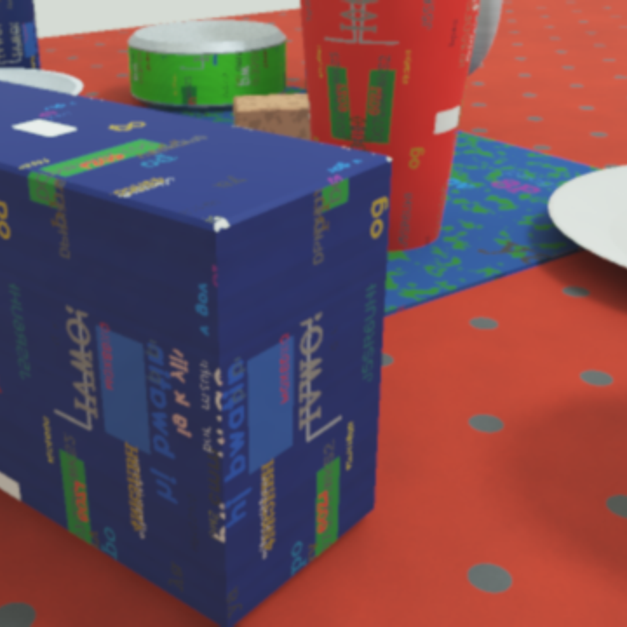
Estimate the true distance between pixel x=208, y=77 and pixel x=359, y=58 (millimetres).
209

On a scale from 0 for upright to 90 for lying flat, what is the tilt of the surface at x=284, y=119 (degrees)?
1

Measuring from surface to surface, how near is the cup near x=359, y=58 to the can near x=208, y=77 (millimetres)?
159

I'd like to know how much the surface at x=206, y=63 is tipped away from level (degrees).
90

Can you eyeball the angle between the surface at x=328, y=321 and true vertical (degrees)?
0

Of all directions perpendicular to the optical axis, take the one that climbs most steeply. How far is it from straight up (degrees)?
25

